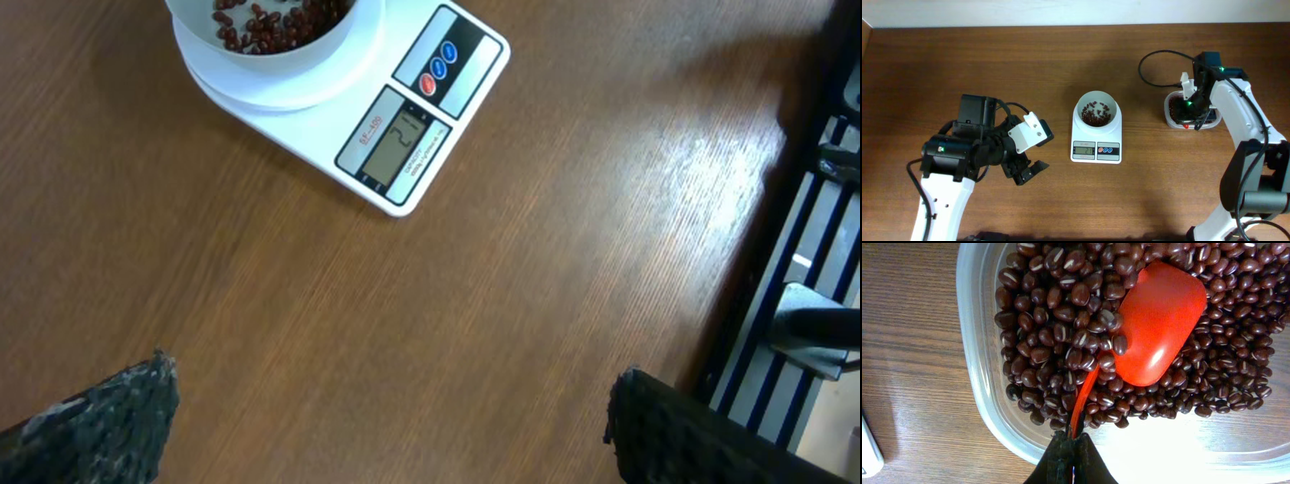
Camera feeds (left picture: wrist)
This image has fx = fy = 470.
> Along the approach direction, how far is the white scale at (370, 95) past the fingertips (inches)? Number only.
10.1
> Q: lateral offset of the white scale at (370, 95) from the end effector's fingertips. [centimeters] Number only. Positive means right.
-2.1
